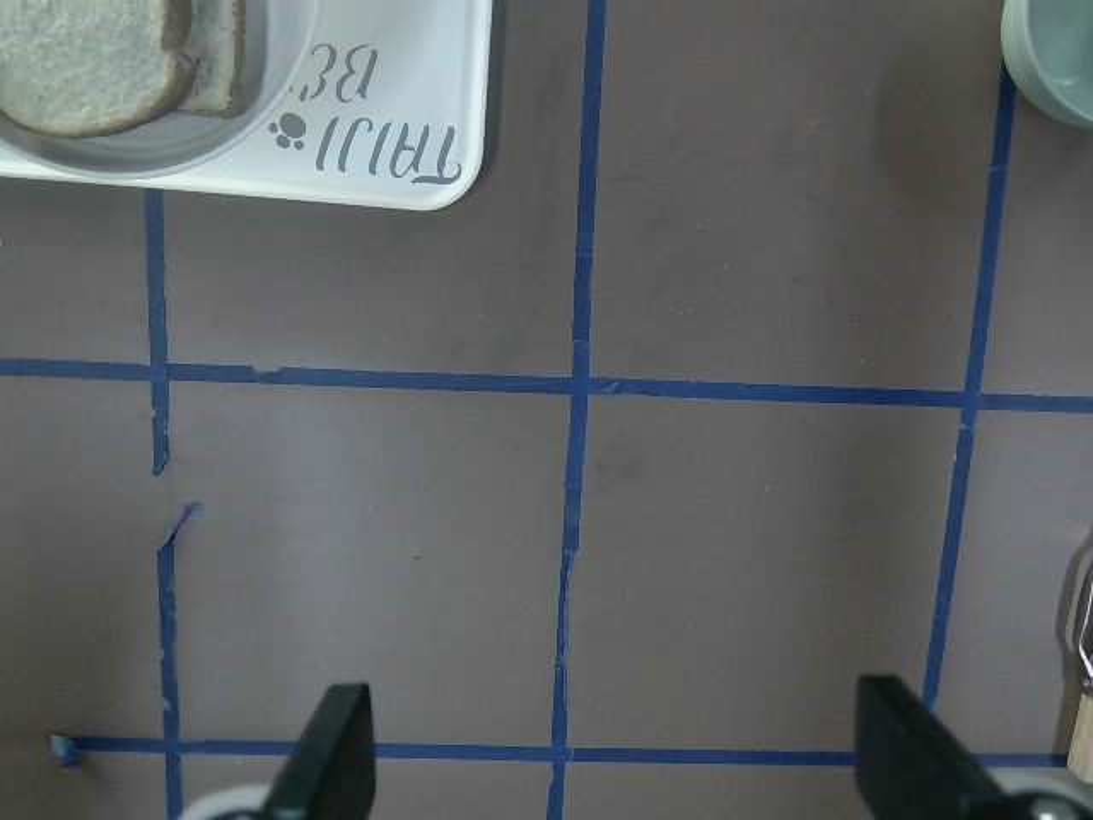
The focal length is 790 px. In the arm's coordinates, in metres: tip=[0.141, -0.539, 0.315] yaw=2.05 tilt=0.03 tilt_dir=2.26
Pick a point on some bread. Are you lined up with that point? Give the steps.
Bread: pixel (214, 43)
Spot straight below the gripper: (554, 452)
Offset right in the image: about -0.160 m
Offset up in the image: about 0.211 m
Image right, in the arm's axes = (cos(yaw), sin(yaw)) = (cos(2.05), sin(2.05)) = (-0.461, 0.887)
Image up, in the arm's axes = (-sin(yaw), cos(yaw)) = (-0.887, -0.461)
Move = offset right * image right + offset up * image up = -0.160 * (-0.461, 0.887) + 0.211 * (-0.887, -0.461) = (-0.113, -0.239) m
Goal = tip + move = (0.141, -0.539) + (-0.113, -0.239) = (0.028, -0.778) m
Length of the move = sqrt((-0.113)^2 + (-0.239)^2) = 0.264 m
Lined up (within 0.02 m)? 0.264 >= 0.02, so no
